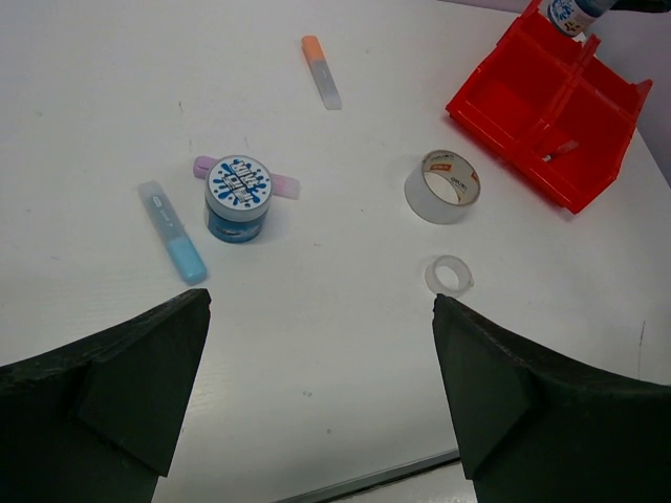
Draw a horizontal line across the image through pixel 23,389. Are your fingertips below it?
No.
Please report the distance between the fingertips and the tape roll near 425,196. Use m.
0.376 m.
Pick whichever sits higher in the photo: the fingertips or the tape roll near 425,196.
The tape roll near 425,196.
